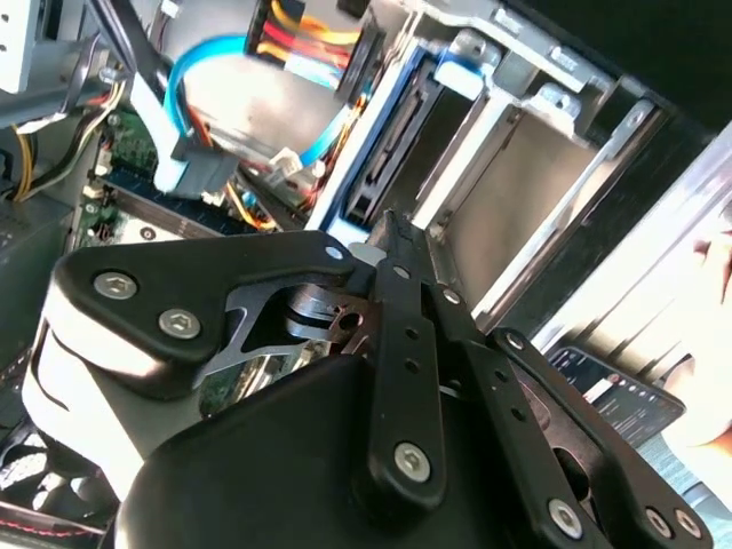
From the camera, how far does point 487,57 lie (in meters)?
0.154

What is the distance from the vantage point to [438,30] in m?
0.158

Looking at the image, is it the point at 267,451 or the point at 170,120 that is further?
the point at 170,120

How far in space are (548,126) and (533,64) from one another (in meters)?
0.102

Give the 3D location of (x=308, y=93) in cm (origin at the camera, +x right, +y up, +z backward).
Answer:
(-3.9, 12.3, -31.2)

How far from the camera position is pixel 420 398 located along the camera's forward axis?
77 mm

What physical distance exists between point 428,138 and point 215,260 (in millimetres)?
110

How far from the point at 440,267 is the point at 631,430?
1.003 ft

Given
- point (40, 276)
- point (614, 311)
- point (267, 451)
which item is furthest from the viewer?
point (614, 311)

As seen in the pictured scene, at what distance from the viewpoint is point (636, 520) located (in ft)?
0.253

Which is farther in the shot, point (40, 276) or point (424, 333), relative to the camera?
point (40, 276)

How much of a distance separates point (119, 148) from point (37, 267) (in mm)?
112

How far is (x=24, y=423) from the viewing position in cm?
33.8

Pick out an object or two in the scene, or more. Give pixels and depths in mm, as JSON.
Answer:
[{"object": "disk", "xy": [382, 153], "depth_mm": 177}]

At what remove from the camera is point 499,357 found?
0.335 ft

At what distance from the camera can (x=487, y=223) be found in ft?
0.923

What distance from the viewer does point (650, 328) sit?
401 mm

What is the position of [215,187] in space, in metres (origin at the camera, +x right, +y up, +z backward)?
(-0.041, 0.023, -0.125)
